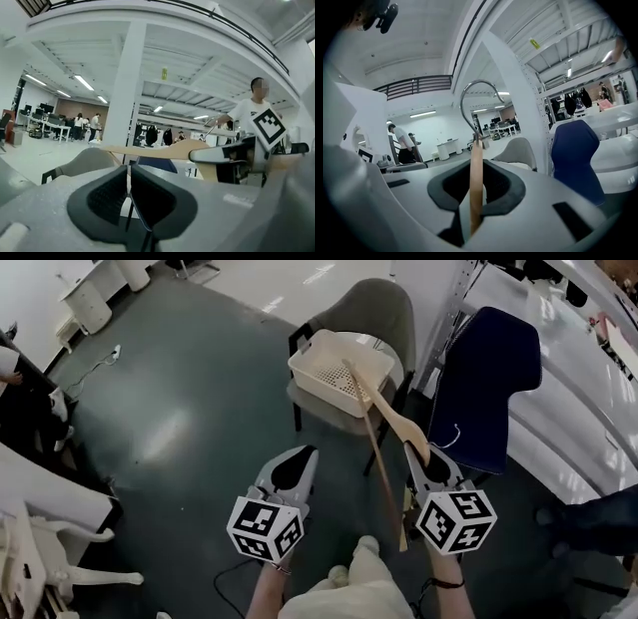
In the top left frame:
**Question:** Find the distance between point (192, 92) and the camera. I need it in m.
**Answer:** About 1.271 m.

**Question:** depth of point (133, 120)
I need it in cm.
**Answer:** About 99.9 cm.

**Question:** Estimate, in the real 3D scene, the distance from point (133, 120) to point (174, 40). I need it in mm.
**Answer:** About 1327 mm.

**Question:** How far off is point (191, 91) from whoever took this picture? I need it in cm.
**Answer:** About 119.1 cm.

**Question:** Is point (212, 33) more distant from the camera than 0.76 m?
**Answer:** Yes.

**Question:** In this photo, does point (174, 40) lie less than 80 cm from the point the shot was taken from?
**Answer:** No.

